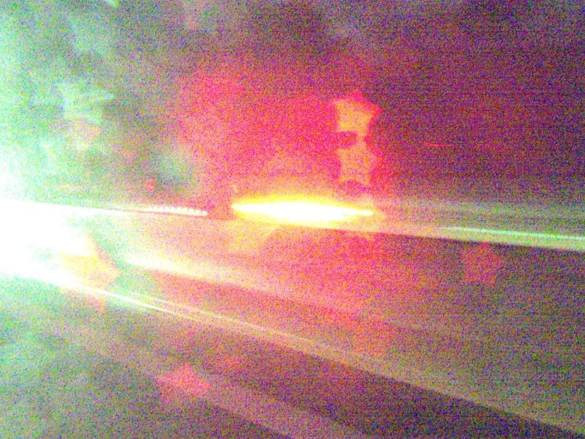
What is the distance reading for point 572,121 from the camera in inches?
1227

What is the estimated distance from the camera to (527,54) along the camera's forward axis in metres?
43.9

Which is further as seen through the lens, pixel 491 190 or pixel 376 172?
pixel 376 172

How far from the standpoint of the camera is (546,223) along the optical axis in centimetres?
2811

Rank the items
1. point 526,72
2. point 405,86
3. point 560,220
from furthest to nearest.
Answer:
point 405,86
point 526,72
point 560,220

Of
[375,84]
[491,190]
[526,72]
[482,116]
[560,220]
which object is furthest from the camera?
[375,84]

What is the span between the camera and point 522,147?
111ft

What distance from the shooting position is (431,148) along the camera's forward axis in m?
38.1

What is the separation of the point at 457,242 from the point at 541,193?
19478 millimetres

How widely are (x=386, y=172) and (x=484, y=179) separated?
750cm

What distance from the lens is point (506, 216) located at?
30.3 meters

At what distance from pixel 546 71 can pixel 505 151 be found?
12380 millimetres

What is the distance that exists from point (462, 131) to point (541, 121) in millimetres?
5691

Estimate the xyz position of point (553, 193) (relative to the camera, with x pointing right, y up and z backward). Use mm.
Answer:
(12104, 1091, -28714)

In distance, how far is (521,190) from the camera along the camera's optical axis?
2994 centimetres

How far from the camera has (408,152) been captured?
129 ft

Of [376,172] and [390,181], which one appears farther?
[376,172]

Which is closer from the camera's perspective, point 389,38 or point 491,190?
point 491,190

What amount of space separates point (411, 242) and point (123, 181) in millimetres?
52914

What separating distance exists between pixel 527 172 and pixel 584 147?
3211mm

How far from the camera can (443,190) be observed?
33.7 metres

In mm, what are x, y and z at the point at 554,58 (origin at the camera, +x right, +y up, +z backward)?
(18326, 10806, -42438)

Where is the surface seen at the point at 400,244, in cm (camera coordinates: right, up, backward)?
(212, -48, -1253)
